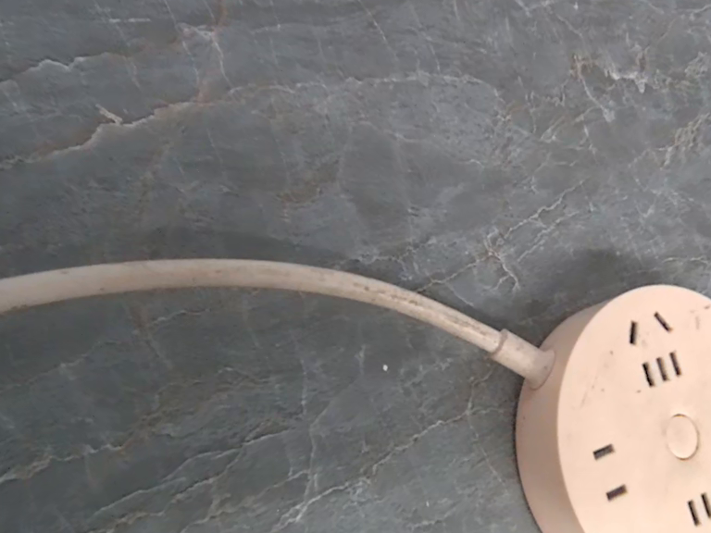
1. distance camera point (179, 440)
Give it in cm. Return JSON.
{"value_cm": 18}
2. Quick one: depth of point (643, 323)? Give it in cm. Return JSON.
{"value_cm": 20}
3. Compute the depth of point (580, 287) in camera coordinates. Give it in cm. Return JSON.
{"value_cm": 23}
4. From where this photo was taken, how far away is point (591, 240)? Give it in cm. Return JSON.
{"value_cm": 24}
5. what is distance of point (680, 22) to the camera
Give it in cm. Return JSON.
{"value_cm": 28}
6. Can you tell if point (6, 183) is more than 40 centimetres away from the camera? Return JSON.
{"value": false}
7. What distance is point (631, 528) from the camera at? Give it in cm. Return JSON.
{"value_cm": 17}
